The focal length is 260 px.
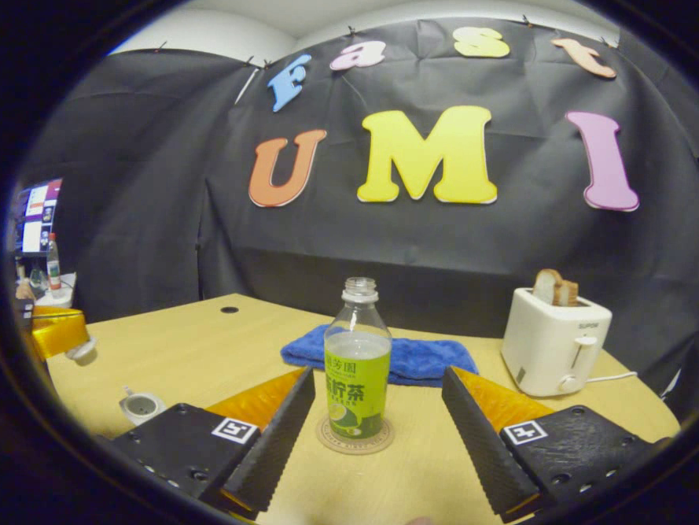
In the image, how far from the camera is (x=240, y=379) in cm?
35.3

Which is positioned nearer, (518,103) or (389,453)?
(389,453)

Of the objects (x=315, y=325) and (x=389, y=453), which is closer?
(x=389, y=453)

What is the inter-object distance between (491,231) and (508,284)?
138mm

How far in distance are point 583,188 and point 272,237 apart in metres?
0.903

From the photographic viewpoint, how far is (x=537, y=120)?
405 millimetres

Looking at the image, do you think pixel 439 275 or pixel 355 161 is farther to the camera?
pixel 355 161

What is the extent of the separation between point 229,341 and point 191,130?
113.4 cm

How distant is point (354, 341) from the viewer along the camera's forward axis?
0.197 meters

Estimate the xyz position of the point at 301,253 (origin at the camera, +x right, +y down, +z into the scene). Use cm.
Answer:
(-14.3, -2.9, 74.1)

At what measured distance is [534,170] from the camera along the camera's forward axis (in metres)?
0.425

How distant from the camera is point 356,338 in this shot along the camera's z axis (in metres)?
0.197

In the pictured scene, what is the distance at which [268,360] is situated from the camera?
432mm

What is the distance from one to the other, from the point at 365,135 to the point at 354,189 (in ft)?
0.657

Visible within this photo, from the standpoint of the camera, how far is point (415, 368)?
0.367 meters

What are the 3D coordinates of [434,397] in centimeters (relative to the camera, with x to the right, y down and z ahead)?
(12.2, 23.5, 32.0)

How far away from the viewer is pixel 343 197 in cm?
68.9
